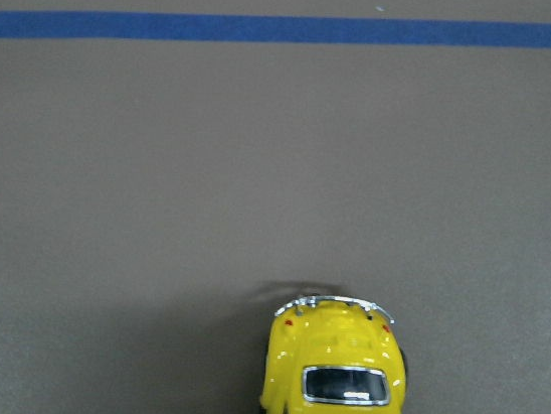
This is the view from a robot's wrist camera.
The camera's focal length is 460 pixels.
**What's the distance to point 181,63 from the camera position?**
0.178 m.

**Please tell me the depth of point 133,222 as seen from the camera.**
0.174 m.

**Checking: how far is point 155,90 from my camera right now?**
0.177 m.

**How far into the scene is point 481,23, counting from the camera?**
0.188 m.

